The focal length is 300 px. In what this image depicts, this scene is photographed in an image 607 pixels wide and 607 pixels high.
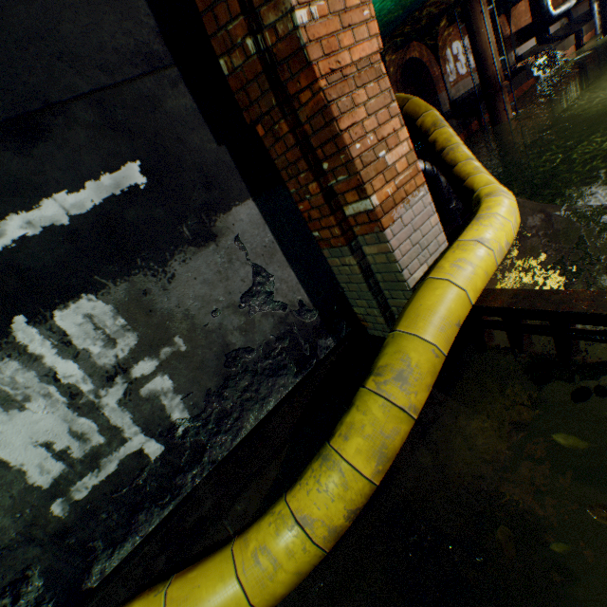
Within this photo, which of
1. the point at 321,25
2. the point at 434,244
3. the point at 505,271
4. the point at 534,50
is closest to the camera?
the point at 321,25

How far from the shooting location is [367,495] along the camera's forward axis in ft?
6.19

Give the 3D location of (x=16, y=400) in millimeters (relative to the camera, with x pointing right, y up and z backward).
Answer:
(-1666, -565, -1763)

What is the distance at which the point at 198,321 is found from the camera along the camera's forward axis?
2.29 metres

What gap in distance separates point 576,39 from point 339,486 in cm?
3757

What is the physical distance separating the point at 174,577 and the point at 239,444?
0.87 metres

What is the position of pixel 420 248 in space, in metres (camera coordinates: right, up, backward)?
(0.99, 0.47, -2.56)

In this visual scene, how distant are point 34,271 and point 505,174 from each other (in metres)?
20.9

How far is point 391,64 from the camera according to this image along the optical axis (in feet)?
51.0

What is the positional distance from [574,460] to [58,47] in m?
3.84

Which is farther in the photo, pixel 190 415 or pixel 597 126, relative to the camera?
pixel 597 126

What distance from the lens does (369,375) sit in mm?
2203

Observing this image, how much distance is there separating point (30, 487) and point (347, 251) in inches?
103

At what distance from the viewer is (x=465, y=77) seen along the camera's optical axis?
20234mm

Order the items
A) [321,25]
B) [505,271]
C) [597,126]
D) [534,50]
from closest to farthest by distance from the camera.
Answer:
[321,25] → [505,271] → [597,126] → [534,50]

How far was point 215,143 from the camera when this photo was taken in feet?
7.36

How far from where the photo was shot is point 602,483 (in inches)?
68.9

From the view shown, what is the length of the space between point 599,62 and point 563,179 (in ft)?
70.0

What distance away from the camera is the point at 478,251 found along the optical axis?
2393mm

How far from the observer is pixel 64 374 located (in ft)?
6.15

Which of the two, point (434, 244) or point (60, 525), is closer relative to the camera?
point (60, 525)

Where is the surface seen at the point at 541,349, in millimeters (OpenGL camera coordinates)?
(1962, -380, -2506)
